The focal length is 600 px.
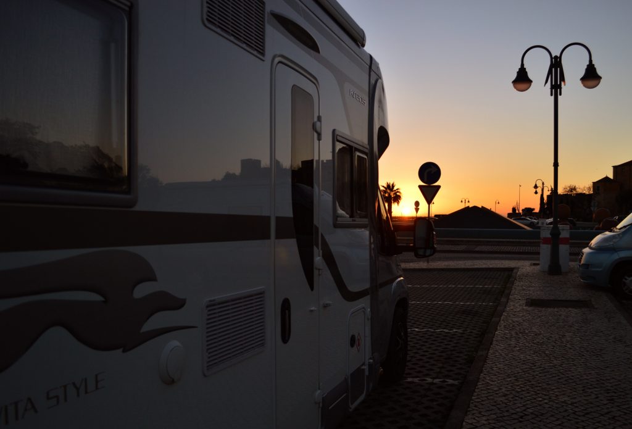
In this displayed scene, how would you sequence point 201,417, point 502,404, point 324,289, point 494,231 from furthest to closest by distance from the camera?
point 494,231
point 502,404
point 324,289
point 201,417

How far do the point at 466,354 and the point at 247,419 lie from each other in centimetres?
527

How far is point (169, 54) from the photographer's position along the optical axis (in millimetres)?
2225

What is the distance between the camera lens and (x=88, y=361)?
5.82 ft

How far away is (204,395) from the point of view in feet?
7.80

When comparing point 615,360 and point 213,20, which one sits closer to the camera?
point 213,20

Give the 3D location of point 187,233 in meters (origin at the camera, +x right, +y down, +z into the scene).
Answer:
(-0.48, 0.07, 2.28)

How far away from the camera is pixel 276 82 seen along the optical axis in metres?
3.11

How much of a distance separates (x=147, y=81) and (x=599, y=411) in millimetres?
4812

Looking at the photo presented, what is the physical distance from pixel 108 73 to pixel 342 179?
2424 mm

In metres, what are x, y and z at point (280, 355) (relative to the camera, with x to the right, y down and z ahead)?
(-0.18, 0.71, 3.04)

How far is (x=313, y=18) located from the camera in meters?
3.68

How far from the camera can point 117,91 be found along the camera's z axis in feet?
6.43

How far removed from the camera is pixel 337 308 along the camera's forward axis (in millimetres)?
3934

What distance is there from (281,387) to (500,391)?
3.44 metres

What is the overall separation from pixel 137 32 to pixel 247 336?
4.52ft

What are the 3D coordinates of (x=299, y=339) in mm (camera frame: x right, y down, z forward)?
(-92, 675, 3271)

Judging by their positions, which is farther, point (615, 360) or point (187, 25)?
point (615, 360)

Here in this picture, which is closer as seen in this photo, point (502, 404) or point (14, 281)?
point (14, 281)

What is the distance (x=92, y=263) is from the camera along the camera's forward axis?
70.3 inches

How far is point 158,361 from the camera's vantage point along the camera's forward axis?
6.91 feet

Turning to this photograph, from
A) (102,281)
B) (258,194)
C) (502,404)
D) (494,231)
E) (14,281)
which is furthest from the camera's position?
(494,231)

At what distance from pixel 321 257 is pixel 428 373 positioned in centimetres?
345
